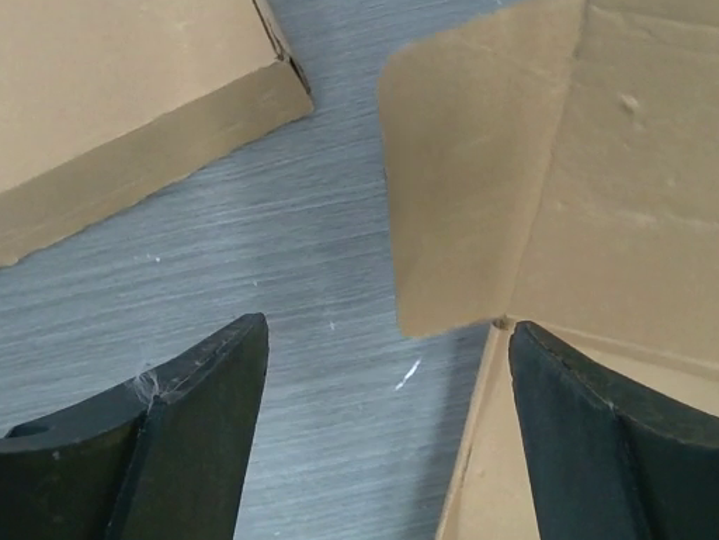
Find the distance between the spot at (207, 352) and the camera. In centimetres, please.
It's roughly 11.7 cm from the lens.
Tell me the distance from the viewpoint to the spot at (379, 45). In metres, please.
The depth is 0.350 m.
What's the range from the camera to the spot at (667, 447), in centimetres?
Estimated at 6.2 cm.
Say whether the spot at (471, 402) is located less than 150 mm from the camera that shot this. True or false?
false
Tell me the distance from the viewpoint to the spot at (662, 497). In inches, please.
I'd say 2.5 in.
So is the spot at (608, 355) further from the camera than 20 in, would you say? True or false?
false
